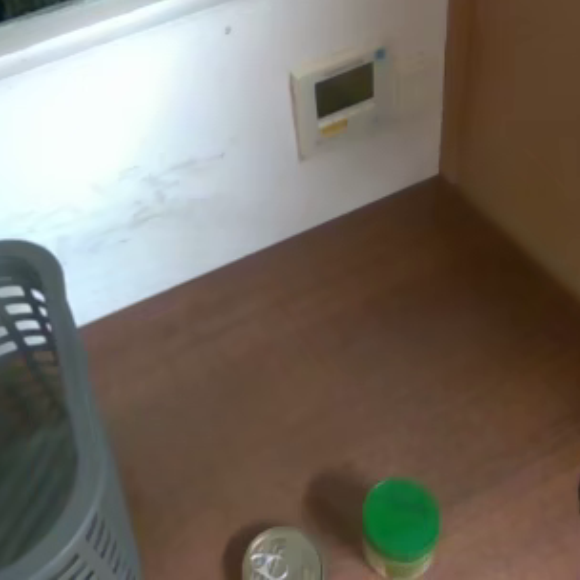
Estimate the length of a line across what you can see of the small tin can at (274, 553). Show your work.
Real size ≈ 6.8 cm
Opposite edges: (247, 553), (319, 553)
Size in pixels = 319 - 247 = 72 px
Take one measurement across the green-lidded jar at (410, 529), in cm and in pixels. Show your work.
Real size ≈ 6.5 cm
Opposite edges: (363, 529), (439, 529)
Size in pixels = 439 - 363 = 76 px
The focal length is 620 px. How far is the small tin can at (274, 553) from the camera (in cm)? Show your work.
Distance = focal length × real size / size in pixels = 620 × 6.8 / 72 = 58.6 cm
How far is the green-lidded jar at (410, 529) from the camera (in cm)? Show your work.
Distance = focal length × real size / size in pixels = 620 × 6.5 / 76 = 53.0 cm
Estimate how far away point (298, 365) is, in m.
0.75
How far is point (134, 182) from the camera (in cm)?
72.1
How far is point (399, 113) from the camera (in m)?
0.84
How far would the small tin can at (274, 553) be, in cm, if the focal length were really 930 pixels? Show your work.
Distance = focal length × real size / size in pixels = 930 × 6.8 / 72 = 87.8 cm
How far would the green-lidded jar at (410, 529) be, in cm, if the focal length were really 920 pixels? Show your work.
Distance = focal length × real size / size in pixels = 920 × 6.5 / 76 = 78.7 cm
